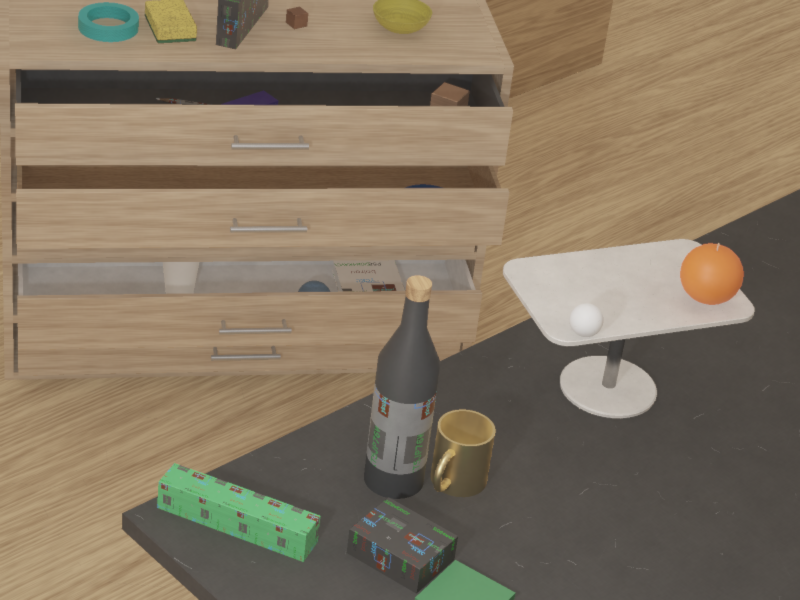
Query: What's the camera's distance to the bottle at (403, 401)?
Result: 7.7 ft
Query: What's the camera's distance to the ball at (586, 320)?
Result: 8.0 ft
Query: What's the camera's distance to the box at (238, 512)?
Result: 7.6 ft
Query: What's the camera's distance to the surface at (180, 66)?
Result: 11.1 ft
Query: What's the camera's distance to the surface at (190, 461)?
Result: 11.7 ft
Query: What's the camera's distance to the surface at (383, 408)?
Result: 7.7 ft
